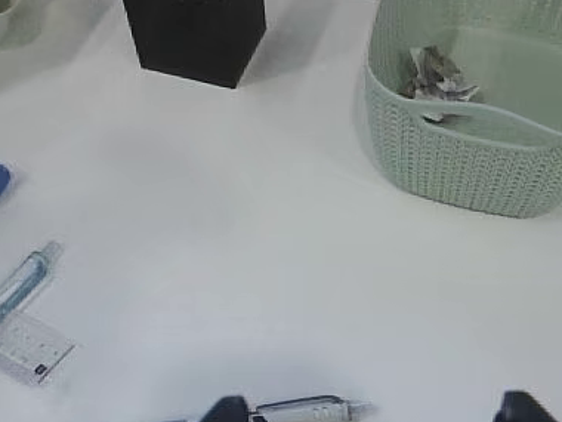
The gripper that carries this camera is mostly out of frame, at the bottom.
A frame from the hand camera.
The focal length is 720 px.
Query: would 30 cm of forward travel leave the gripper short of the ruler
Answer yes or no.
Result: No.
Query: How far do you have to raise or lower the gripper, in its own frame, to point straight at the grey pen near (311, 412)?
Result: 15.2 cm down.
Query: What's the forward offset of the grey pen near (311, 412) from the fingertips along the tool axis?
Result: About 21.0 cm.
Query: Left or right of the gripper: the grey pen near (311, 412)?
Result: Left.
